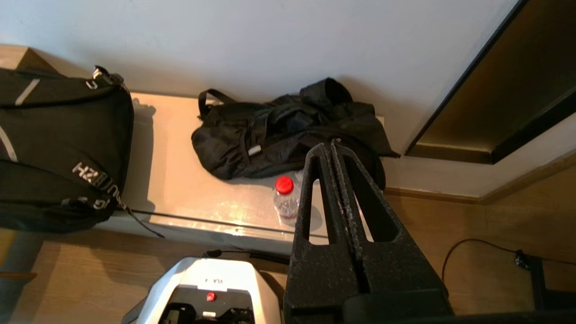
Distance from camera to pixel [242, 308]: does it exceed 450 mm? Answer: yes
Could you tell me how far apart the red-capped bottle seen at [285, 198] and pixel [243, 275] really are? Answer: 672 mm
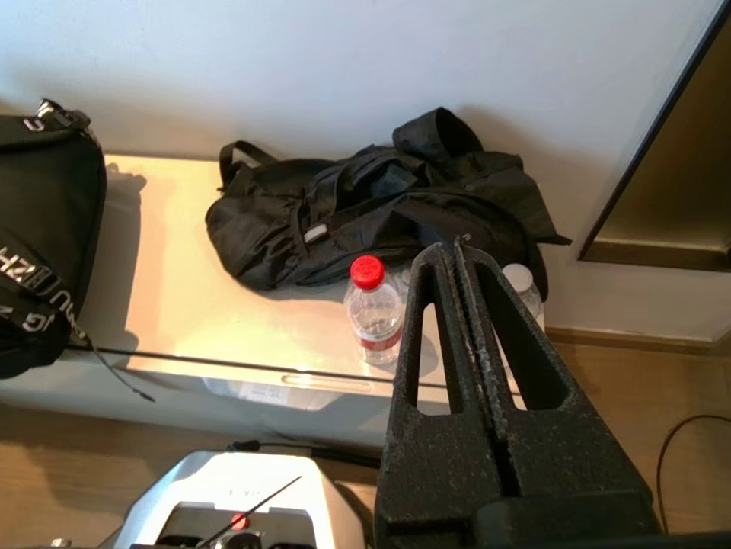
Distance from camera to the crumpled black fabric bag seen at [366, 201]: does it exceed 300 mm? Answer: yes
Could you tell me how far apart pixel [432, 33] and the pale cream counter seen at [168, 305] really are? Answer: 525 mm
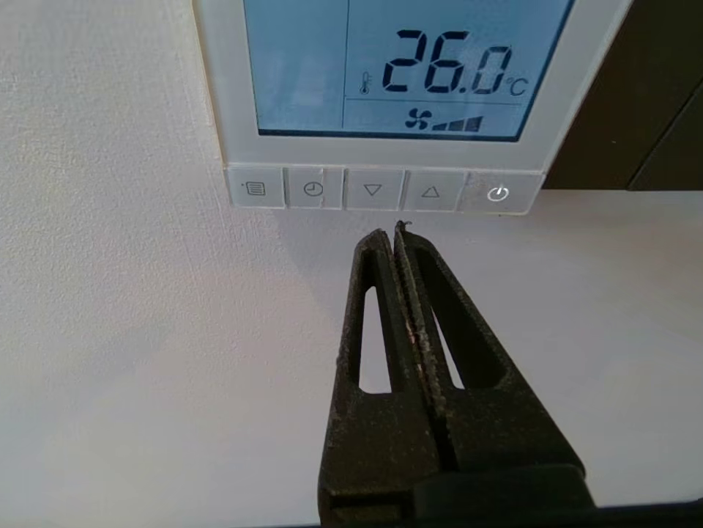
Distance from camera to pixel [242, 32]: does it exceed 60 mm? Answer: yes
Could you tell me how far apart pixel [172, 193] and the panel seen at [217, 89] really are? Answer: 61 mm
